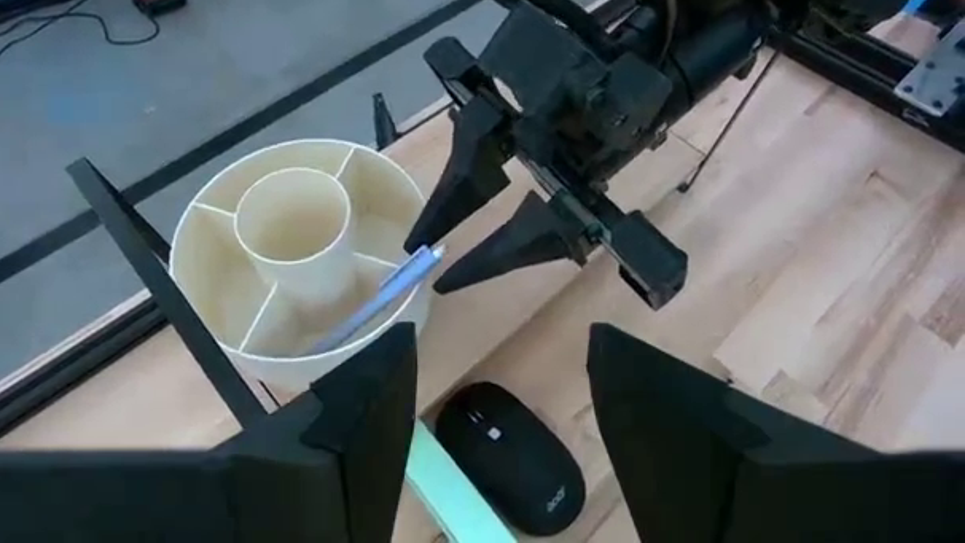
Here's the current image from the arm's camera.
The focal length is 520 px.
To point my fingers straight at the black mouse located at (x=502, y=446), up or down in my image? down
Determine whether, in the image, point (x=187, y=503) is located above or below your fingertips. below
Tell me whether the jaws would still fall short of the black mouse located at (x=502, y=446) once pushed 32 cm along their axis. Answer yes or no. no
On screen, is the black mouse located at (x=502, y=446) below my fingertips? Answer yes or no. yes
